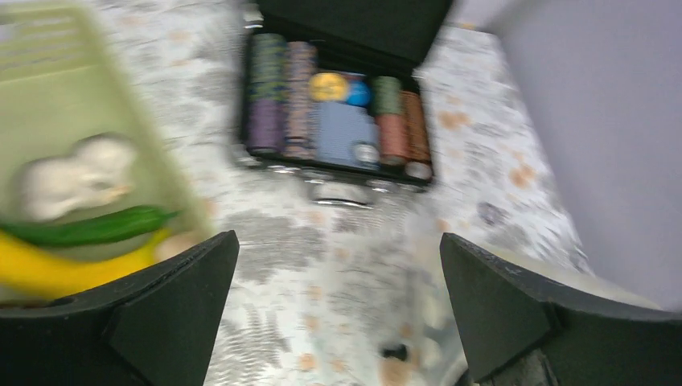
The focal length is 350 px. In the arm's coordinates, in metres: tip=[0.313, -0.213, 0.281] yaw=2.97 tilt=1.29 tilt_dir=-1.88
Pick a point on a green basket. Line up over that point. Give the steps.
Green basket: at (69, 100)
Where the gripper would land: (233, 298)
Offset right in the picture ≈ -0.199 m
Offset up in the picture ≈ 0.198 m
Picture right, in the arm's axes = (cos(yaw), sin(yaw)) = (cos(2.97), sin(2.97)) = (-0.985, 0.171)
Picture up, in the arm's axes = (-sin(yaw), cos(yaw)) = (-0.171, -0.985)
Move = offset right × picture right + offset up × picture up = -0.199 × (-0.985, 0.171) + 0.198 × (-0.171, -0.985) = (0.162, -0.229) m
Goal = tip + move = (0.313, -0.213) + (0.162, -0.229) = (0.475, -0.442) m
Length of the move = √(0.162² + (-0.229)²) = 0.281 m
Already lined up (within 0.02 m)? 0.281 ≥ 0.02, so no
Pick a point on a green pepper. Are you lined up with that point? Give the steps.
Green pepper: at (138, 220)
Where the gripper would land: (233, 298)
Offset right in the picture ≈ -0.104 m
Offset up in the picture ≈ 0.066 m
Picture right, in the arm's axes = (cos(yaw), sin(yaw)) = (cos(2.97), sin(2.97)) = (-0.985, 0.171)
Picture up, in the arm's axes = (-sin(yaw), cos(yaw)) = (-0.171, -0.985)
Move = offset right × picture right + offset up × picture up = -0.104 × (-0.985, 0.171) + 0.066 × (-0.171, -0.985) = (0.091, -0.083) m
Goal = tip + move = (0.313, -0.213) + (0.091, -0.083) = (0.404, -0.296) m
Length of the move = √(0.091² + (-0.083)²) = 0.123 m
Lined up (within 0.02 m)? 0.123 ≥ 0.02, so no
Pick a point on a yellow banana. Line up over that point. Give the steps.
Yellow banana: at (48, 277)
Where the gripper would land: (233, 298)
Offset right in the picture ≈ -0.161 m
Offset up in the picture ≈ 0.008 m
Picture right, in the arm's axes = (cos(yaw), sin(yaw)) = (cos(2.97), sin(2.97)) = (-0.985, 0.171)
Picture up, in the arm's axes = (-sin(yaw), cos(yaw)) = (-0.171, -0.985)
Move = offset right × picture right + offset up × picture up = -0.161 × (-0.985, 0.171) + 0.008 × (-0.171, -0.985) = (0.157, -0.035) m
Goal = tip + move = (0.313, -0.213) + (0.157, -0.035) = (0.470, -0.248) m
Length of the move = √(0.157² + (-0.035)²) = 0.161 m
Already lined up (within 0.02 m)? 0.161 ≥ 0.02, so no
